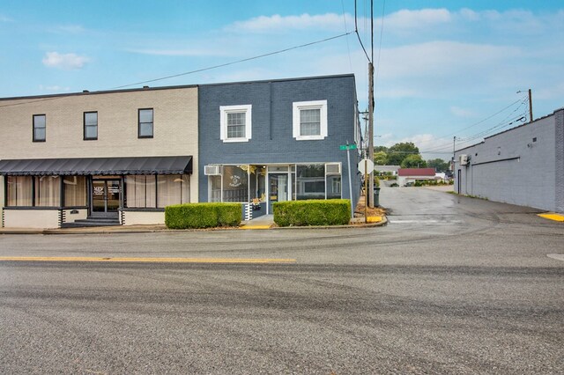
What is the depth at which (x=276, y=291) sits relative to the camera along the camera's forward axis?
598 centimetres

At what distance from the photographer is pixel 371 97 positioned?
2109 centimetres

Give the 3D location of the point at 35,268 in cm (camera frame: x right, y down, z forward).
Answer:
(-540, 177, 849)

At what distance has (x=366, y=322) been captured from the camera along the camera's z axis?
4.57m

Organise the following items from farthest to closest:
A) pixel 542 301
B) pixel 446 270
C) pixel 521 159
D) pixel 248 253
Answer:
pixel 521 159
pixel 248 253
pixel 446 270
pixel 542 301

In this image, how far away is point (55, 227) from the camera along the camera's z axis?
21266 millimetres

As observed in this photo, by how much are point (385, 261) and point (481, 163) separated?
28242 millimetres

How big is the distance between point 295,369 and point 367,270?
411 centimetres

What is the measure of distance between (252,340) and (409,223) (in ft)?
44.0

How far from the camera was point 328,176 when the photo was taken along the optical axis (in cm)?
1853

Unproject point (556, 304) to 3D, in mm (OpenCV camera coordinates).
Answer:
(3640, 1548, 5137)

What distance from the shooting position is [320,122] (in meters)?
18.5

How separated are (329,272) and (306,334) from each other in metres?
3.03

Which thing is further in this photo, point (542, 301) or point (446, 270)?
point (446, 270)

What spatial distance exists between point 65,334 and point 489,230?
13220 millimetres

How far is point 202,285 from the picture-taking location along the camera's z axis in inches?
255

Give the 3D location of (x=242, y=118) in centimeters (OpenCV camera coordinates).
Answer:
(-197, -347, 1945)

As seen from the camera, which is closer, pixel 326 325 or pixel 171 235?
pixel 326 325

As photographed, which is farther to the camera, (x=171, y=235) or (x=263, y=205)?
(x=263, y=205)

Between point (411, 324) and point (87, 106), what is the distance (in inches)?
850

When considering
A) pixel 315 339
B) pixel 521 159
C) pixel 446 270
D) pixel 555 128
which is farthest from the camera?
pixel 521 159

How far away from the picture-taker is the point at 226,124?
19609 millimetres

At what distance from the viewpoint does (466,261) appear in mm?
8016
